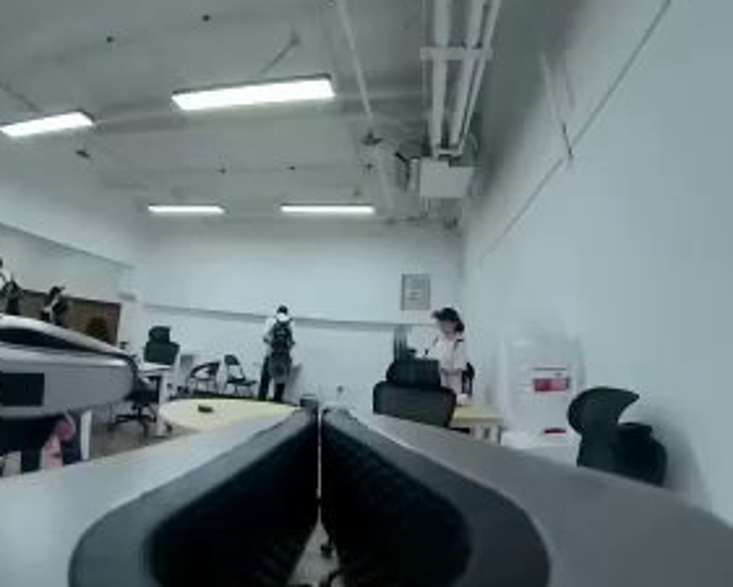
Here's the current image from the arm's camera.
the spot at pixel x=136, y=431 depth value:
157 in
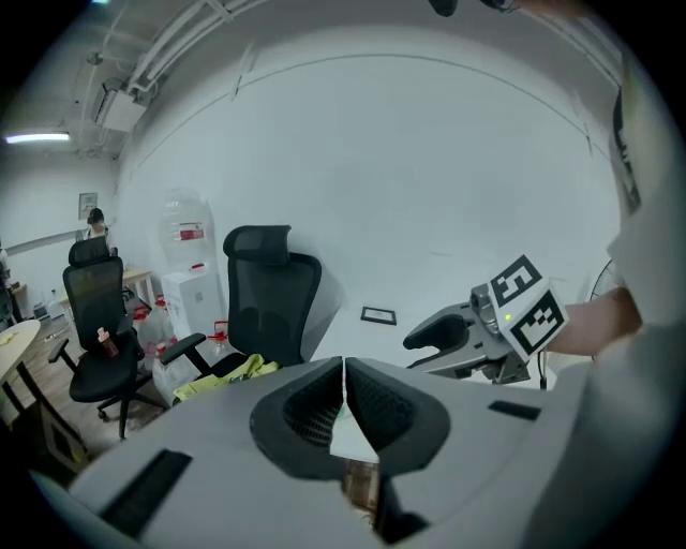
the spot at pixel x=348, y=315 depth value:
28 in
